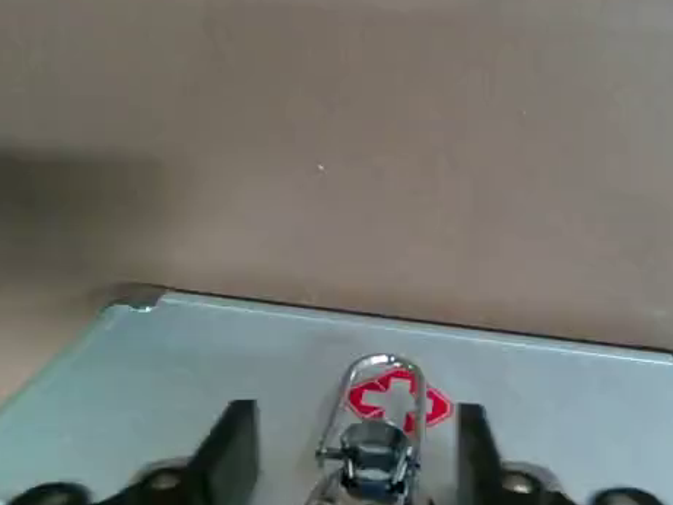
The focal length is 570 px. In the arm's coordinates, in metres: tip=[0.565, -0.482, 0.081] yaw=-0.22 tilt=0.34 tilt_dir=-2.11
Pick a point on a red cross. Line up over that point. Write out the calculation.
Red cross: pixel (396, 402)
Where the gripper would land: (358, 428)
Gap right in the image ≈ 0.008 m
Gap up in the image ≈ -0.007 m, after correcting for the viewing angle (in raw pixels, the point is above the landing spot)
Image right, in the arm's axes = (cos(yaw), sin(yaw)) = (cos(-0.22), sin(-0.22)) = (0.976, -0.218)
Image up, in the arm's axes = (-sin(yaw), cos(yaw)) = (0.218, 0.976)
Move = gap right × image right + gap up × image up = 0.008 × (0.976, -0.218) + (-0.007) × (0.218, 0.976) = (0.006, -0.009) m
Goal = tip + move = (0.565, -0.482) + (0.006, -0.009) = (0.571, -0.491) m
Length of the move = √(0.006² + (-0.009)²) = 0.011 m
Lined up before moving (within 0.02 m)? 0.011 < 0.02, so yes
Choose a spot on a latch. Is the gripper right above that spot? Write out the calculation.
Latch: pixel (371, 448)
Where the gripper would land: (358, 428)
Gap right in the image ≈ 0.006 m
Gap up in the image ≈ 0.009 m, after correcting for the viewing angle (in raw pixels, the point is below the landing spot)
Image right, in the arm's axes = (cos(yaw), sin(yaw)) = (cos(-0.22), sin(-0.22)) = (0.976, -0.218)
Image up, in the arm's axes = (-sin(yaw), cos(yaw)) = (0.218, 0.976)
Move = gap right × image right + gap up × image up = 0.006 × (0.976, -0.218) + 0.009 × (0.218, 0.976) = (0.008, 0.007) m
Goal = tip + move = (0.565, -0.482) + (0.008, 0.007) = (0.573, -0.475) m
Length of the move = √(0.008² + 0.007²) = 0.011 m
Lined up (within 0.02 m)? 0.011 < 0.02, so yes
